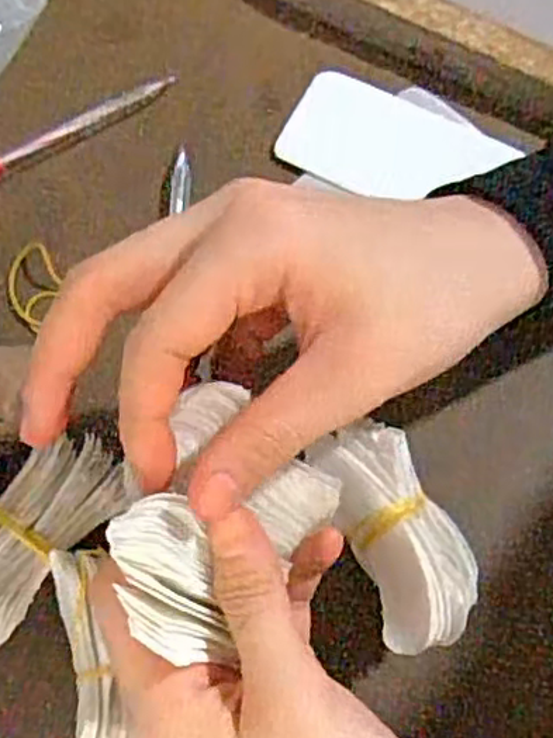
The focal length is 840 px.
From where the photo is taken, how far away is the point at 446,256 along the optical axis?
0.809 ft

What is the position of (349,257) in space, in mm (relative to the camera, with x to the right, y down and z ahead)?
(19, -29, 229)

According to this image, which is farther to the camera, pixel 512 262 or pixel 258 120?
pixel 258 120

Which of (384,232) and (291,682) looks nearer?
(291,682)

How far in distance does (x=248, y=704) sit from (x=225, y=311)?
0.341ft

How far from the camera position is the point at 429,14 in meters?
0.393

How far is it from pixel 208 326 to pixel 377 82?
0.222m

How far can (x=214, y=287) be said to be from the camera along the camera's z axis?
217 mm

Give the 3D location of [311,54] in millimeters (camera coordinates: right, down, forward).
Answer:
(15, -142, 406)

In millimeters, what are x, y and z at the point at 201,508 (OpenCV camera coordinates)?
(-20, 36, 216)

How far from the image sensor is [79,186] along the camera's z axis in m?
0.382

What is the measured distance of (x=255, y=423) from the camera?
0.714ft

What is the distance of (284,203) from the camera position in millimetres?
225

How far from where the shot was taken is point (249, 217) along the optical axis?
0.220 metres

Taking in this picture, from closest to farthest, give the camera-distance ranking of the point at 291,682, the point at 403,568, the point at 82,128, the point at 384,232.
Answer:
the point at 291,682, the point at 384,232, the point at 403,568, the point at 82,128

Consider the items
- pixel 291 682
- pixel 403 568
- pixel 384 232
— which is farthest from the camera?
pixel 403 568

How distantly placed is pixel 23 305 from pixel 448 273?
185 millimetres

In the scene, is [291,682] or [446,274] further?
[446,274]

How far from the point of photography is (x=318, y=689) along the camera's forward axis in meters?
0.215

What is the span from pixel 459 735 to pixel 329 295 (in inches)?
10.00

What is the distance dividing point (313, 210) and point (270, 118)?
0.604 feet

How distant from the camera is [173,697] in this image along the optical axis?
217 mm
